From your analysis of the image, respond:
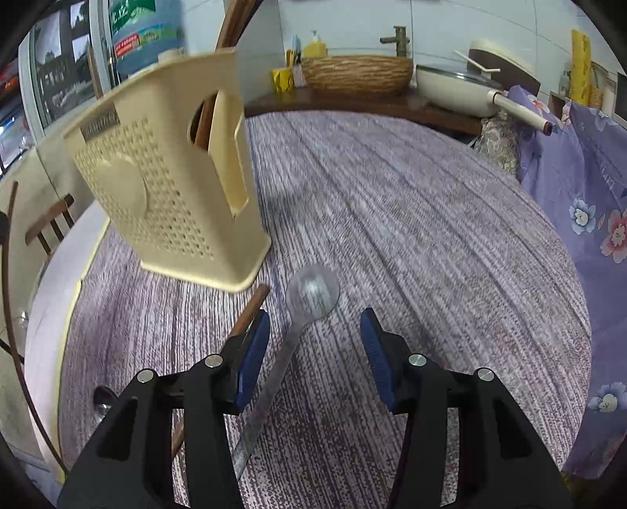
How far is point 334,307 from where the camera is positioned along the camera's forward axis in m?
0.157

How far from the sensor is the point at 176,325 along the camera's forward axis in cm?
15.3

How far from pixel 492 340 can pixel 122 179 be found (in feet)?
0.854

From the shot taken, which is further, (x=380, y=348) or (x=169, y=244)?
(x=169, y=244)

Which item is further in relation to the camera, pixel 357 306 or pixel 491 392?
pixel 357 306

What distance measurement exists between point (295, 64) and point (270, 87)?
0.535 feet

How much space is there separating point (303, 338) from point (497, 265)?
17.2 cm

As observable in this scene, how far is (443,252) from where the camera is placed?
18.1 cm

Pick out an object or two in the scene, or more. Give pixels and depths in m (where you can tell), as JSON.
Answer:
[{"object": "pan", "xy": [455, 90], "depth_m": 0.435}, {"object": "loose wooden chopstick", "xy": [251, 309]}, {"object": "purple striped cloth", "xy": [392, 215], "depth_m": 0.216}, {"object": "holder", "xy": [169, 188], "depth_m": 0.106}, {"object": "metal spoon", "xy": [312, 294], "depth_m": 0.166}]

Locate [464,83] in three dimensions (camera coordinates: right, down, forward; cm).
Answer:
(38.0, -42.7, 40.5)

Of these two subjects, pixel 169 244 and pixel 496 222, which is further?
pixel 496 222

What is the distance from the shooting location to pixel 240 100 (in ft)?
0.383

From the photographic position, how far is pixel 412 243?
0.625ft

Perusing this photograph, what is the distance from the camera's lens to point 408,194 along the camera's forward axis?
239mm

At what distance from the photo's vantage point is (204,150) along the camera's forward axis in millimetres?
104

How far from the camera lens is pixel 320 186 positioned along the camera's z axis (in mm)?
258

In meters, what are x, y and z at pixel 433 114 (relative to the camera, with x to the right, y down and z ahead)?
(0.319, -0.371, 0.508)

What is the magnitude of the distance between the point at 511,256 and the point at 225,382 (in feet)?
0.783
